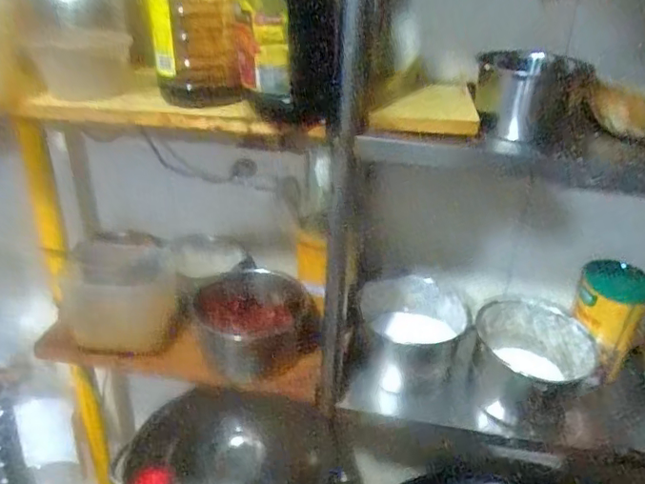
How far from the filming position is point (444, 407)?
0.772 m

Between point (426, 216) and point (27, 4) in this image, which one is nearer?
point (27, 4)

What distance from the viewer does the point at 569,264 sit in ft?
2.895

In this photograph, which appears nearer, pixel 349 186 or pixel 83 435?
pixel 349 186

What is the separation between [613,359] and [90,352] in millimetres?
818

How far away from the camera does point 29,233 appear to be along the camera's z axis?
103.2 centimetres

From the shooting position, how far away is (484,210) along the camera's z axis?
79.3 cm

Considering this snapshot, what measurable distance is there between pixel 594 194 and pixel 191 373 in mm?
669

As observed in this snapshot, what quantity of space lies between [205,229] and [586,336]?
74.1cm

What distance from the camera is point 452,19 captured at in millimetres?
804

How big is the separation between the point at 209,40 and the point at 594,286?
641 mm

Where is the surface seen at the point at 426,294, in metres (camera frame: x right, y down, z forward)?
(0.177, 0.090, 0.913)

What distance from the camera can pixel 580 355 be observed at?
2.672 ft

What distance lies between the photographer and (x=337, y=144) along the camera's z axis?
0.644 metres

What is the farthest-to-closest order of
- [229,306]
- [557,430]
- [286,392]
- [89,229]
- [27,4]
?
[89,229] → [229,306] → [286,392] → [557,430] → [27,4]

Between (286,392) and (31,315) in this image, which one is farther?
(31,315)

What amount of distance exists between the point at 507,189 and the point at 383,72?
1.134 feet

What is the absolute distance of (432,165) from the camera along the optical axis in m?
0.686

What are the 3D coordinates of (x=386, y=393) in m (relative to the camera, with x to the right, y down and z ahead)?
(0.097, 0.230, 0.816)

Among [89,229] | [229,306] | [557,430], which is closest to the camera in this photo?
[557,430]

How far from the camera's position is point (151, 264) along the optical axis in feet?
3.036

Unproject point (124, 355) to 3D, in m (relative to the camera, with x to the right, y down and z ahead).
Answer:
(-0.310, 0.179, 0.868)

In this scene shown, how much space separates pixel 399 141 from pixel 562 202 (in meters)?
0.312
